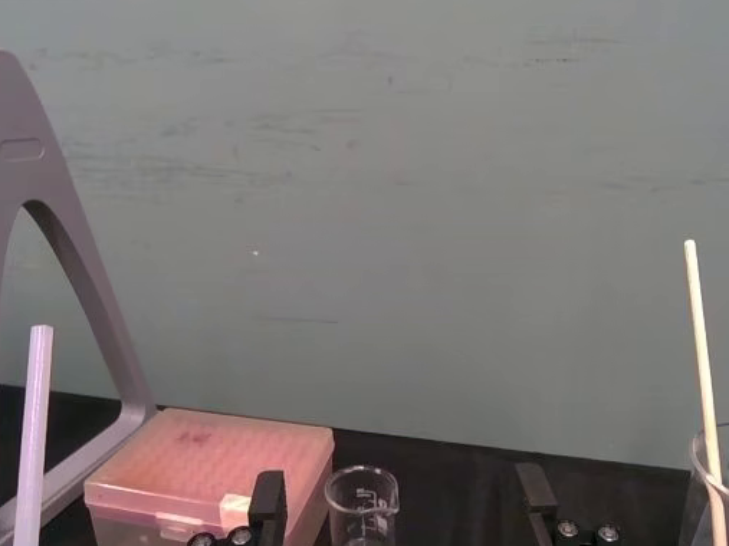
[INFO] the back wall at pixel (419, 364) to the surface at (281, 28) dist: 16.7 inches
[INFO] the surface at (518, 236) z distance from camera: 25.1 inches
[INFO] nearest pick (the surface at (147, 499), the back wall at pixel (419, 364)): the surface at (147, 499)
[INFO] the surface at (472, 494) distance from viewpoint: 14.2 inches
[INFO] deeper of the surface at (551, 177) and the surface at (180, 170): the surface at (180, 170)
[INFO] camera depth of the surface at (659, 375): 25.4 inches
